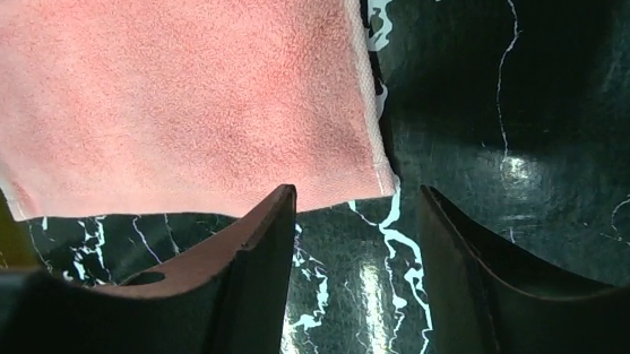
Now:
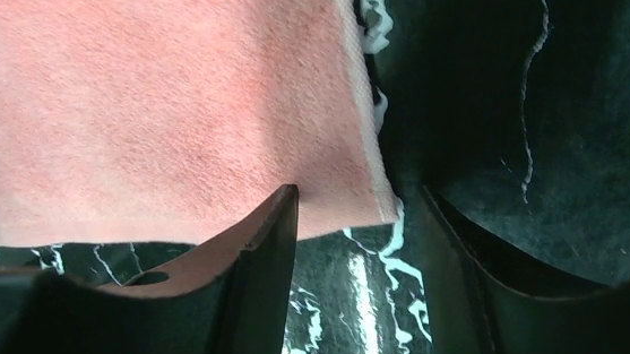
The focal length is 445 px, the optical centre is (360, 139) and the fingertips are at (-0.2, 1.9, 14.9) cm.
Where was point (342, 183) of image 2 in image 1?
[348, 160]
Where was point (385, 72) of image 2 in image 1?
[385, 67]
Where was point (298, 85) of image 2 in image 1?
[314, 76]
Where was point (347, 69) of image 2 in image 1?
[354, 63]
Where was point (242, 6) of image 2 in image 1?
[271, 10]
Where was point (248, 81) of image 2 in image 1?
[273, 72]
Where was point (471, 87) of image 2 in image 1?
[455, 80]
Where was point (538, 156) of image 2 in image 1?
[512, 139]
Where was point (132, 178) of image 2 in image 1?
[173, 153]
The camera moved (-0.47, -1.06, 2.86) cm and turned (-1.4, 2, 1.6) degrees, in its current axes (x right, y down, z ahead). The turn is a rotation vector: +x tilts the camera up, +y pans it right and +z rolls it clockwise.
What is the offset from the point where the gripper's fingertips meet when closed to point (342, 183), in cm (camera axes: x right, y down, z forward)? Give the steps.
Match in image 1: (348, 160)
Lens distortion: small
Without the rotation = (348, 160) rotated by (1.4, -2, -1.6) degrees = (333, 150)
Shift in y = 150 - 183 = -33 px
Pixels from centre = 150 - 139 = 11 px
Depth = (focal length × move down - pixels from centre × move ahead) / shift = (445 × (-1.06) - 11 × 2.86) / (-33) = (-471.7 - 31.46) / (-33) = -503.16 / (-33) = 15.2 cm
Right of the camera = (x - centre x) × depth / focal length = (342 - 360) × 15.2 / 445 = -0.6 cm
Down from the camera = (y - centre y) × depth / focal length = (183 - 139) × 15.2 / 445 = 1.5 cm
From the fingertips = (right, down, depth) - fingertips = (-0.6, 1.5, 15.2) - (-0.2, 1.9, 14.9) = (-0.4, -0.4, 0.3) cm
Is that point where the fingertips would close? maybe
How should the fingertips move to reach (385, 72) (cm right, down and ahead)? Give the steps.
Match in image 1: (385, 67)
Lens distortion: small
Without the rotation = (385, 67) rotated by (1.4, -2, -1.6) degrees = (367, 55)
Shift in x = 367 - 385 = -18 px
Pixels from centre = 367 - 360 = 7 px
Depth = (focal length × move right - pixels from centre × move ahead) / shift = (445 × (-0.47) - 7 × 2.86) / (-18) = (-209.15 - 20.02) / (-18) = -229.17 / (-18) = 12.7 cm
Right of the camera = (x - centre x) × depth / focal length = (385 - 360) × 12.7 / 445 = 0.7 cm
Down from the camera = (y - centre y) × depth / focal length = (72 - 139) × 12.7 / 445 = -1.9 cm
From the fingertips = (right, down, depth) - fingertips = (0.7, -1.9, 12.7) - (-0.2, 1.9, 14.9) = (0.9, -3.8, -2.2) cm
Is that point where the fingertips would close? no
